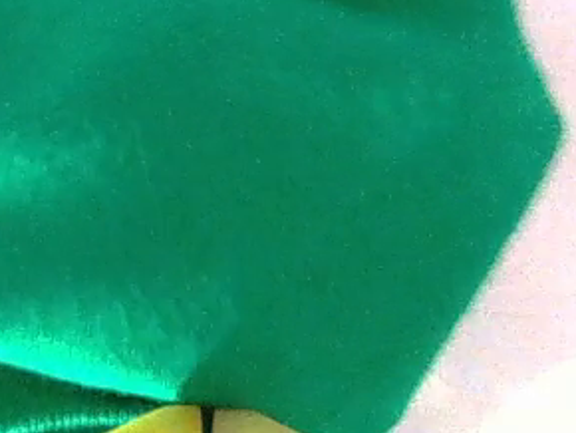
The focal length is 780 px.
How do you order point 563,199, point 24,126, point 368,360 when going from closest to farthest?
point 24,126 → point 368,360 → point 563,199

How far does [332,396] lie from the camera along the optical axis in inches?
4.09

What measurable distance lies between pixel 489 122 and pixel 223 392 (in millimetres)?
55

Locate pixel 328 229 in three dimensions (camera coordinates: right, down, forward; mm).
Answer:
(5, 2, 102)

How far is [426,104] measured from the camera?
109 millimetres

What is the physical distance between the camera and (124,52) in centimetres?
9.2

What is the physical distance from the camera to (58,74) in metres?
0.091

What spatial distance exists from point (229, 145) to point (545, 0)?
79 mm

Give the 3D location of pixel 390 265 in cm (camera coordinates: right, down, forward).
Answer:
(1.3, 0.6, 10.8)

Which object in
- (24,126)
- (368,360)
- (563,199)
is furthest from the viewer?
(563,199)

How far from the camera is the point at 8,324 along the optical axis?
0.280 feet

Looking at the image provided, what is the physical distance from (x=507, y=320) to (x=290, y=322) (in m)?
0.078

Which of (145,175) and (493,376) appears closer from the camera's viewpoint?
(145,175)

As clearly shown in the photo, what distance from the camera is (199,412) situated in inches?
3.61

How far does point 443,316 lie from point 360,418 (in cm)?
1.9

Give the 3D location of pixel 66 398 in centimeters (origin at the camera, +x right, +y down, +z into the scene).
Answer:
(-2.9, 2.4, 10.1)

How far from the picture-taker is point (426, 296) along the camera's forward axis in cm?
11.2

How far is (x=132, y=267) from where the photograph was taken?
0.292 feet

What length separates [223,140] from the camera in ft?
0.310

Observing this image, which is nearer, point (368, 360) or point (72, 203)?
point (72, 203)

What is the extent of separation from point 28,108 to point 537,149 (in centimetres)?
7.7

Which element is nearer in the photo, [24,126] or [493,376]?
[24,126]
